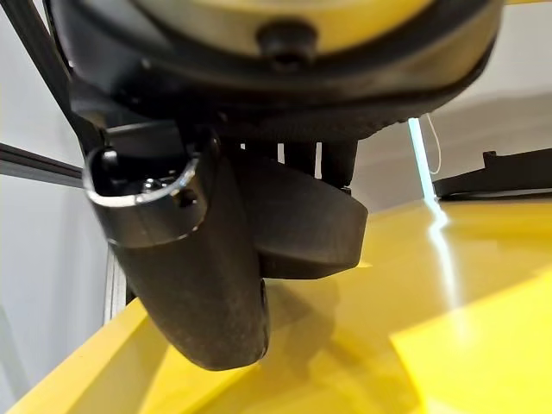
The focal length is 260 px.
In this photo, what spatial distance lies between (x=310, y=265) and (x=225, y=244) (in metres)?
0.039

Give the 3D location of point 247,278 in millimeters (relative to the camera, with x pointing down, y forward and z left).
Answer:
(16, 69, 7)

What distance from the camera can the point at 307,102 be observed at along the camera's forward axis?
1.94 inches

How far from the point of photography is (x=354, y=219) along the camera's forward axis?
102mm

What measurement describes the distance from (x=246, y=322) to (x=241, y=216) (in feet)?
0.098

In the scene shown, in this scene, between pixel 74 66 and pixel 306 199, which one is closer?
pixel 74 66

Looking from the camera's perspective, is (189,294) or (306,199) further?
(306,199)

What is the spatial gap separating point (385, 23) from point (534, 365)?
127mm

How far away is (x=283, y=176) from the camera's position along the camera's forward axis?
80 millimetres

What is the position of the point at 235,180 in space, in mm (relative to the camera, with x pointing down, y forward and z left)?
(-9, 68, 10)

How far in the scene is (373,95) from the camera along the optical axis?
0.163 feet

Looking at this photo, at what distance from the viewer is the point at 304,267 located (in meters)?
0.090

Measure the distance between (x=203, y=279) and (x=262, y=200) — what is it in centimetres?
2.8

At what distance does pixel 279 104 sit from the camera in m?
0.050

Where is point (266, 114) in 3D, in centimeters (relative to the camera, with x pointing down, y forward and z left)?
(-2.0, 5.2, 0.2)

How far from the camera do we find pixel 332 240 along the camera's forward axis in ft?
0.309

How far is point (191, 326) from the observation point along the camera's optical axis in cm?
6.8

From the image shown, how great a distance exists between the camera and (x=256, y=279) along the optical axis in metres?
0.074

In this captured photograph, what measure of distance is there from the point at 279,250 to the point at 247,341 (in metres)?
0.028

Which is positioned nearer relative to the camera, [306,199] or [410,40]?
[410,40]
